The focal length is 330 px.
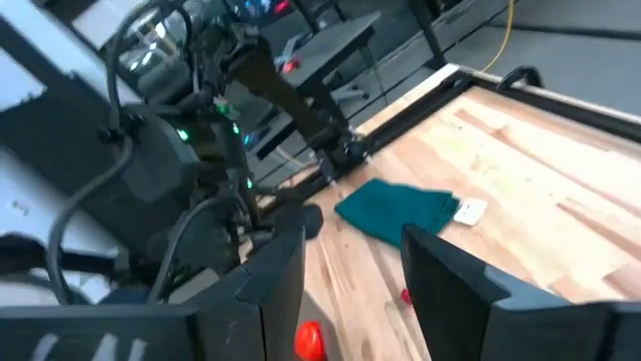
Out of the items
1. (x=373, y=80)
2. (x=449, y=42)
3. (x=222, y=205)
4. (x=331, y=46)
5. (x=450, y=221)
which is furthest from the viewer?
(x=373, y=80)

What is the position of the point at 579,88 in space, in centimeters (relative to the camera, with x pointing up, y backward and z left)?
(50.7, -178.4, -139.8)

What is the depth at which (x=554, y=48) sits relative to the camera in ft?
7.14

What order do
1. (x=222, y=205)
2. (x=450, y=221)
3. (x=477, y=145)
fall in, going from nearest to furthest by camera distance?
(x=222, y=205)
(x=450, y=221)
(x=477, y=145)

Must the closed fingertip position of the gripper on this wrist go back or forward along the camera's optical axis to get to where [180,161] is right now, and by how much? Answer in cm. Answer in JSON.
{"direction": "forward", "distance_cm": 15.0}

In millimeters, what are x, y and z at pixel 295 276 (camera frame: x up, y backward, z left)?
(-26, -88, 8)

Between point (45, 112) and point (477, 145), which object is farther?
point (45, 112)

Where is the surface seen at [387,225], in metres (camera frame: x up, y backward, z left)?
(-0.083, -0.602, -0.111)

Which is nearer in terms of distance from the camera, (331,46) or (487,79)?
(487,79)

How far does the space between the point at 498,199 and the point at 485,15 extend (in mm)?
3361

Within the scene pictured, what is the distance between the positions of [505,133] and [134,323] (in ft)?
2.26

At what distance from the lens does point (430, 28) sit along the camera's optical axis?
264.1 cm

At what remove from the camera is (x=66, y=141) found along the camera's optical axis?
2.75m

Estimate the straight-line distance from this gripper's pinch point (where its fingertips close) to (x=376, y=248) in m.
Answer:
0.50

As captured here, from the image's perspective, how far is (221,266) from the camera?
31.8cm

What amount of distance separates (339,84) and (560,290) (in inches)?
134.66

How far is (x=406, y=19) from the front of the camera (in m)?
3.57

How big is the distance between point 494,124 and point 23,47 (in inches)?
35.46

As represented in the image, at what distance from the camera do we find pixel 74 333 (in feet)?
0.12

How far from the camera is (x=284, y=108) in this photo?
2.176ft

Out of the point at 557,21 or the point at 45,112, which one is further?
the point at 45,112

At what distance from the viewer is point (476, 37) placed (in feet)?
9.73

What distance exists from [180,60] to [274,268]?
322 millimetres

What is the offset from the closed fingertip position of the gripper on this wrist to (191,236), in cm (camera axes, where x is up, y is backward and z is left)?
(-3.3, -18.9, 13.5)

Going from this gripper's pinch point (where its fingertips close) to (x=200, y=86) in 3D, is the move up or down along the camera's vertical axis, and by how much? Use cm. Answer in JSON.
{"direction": "up", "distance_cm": 11.2}

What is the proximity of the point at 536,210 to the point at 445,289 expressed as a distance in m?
0.48

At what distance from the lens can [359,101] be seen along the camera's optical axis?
3.34 m
